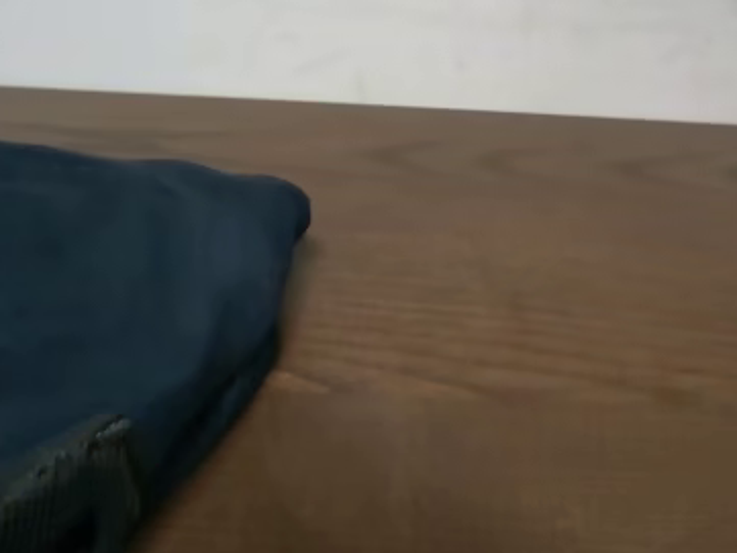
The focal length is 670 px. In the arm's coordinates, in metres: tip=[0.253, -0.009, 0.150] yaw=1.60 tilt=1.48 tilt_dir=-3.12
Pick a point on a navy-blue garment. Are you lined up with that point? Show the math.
Navy-blue garment: at (37, 284)
Going straight down, the gripper lands: below the picture
Gap right in the picture ~ -0.149 m
Gap up in the picture ~ 0.134 m
Picture right, in the arm's axes = (cos(yaw), sin(yaw)) = (cos(1.60), sin(1.60)) = (-0.029, 1.000)
Picture up, in the arm's axes = (-sin(yaw), cos(yaw)) = (-1.000, -0.029)
Move = gap right * picture right + gap up * picture up = -0.149 * (-0.029, 1.000) + 0.134 * (-1.000, -0.029) = (-0.130, -0.153) m
Goal = tip + move = (0.253, -0.009) + (-0.130, -0.153) = (0.123, -0.162) m
Distance to move = sqrt((-0.130)**2 + (-0.153)**2) = 0.201 m
Lined up (within 0.02 m)? 0.201 >= 0.02, so no
